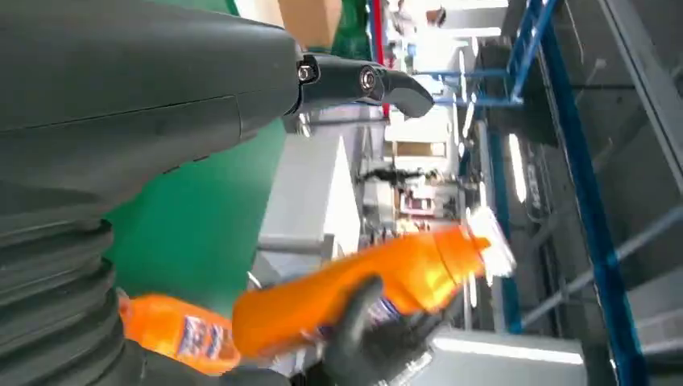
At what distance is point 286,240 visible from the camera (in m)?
1.371

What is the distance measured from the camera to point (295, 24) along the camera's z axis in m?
0.907
